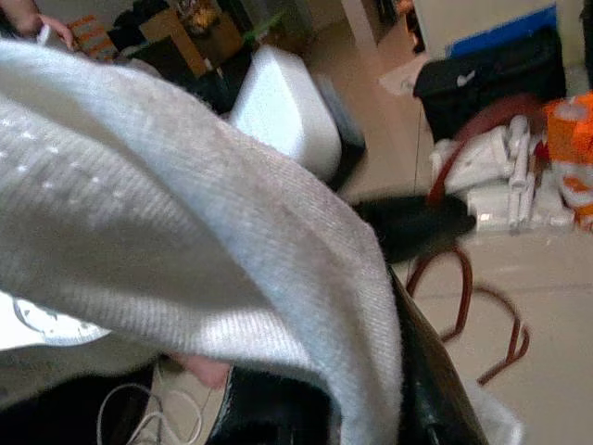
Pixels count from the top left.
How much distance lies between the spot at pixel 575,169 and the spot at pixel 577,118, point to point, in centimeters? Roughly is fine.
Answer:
Approx. 11 cm
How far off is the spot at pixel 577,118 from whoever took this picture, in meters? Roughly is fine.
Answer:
Approx. 0.84 m
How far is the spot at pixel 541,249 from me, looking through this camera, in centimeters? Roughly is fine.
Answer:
Approx. 92 cm
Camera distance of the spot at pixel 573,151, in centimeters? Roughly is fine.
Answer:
Approx. 84 cm
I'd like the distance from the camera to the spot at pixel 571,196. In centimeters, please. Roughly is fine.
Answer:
Approx. 90 cm
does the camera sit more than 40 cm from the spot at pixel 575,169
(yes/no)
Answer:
Yes
